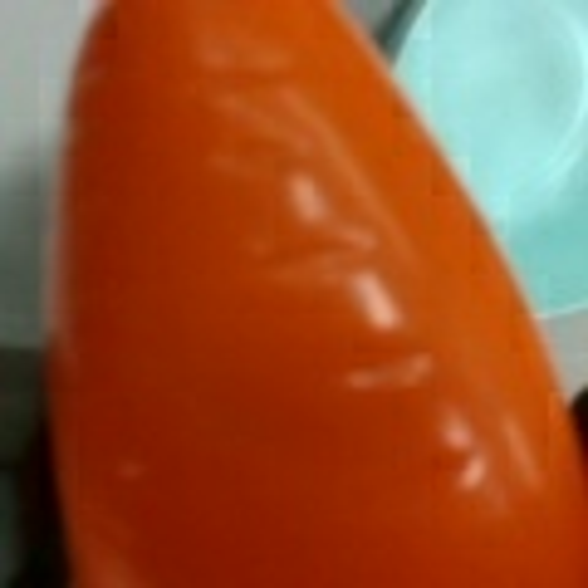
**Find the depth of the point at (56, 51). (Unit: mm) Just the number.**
225

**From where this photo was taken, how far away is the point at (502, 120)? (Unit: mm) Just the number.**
274

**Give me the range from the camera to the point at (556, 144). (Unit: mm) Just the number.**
286

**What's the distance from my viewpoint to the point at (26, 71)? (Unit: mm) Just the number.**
226

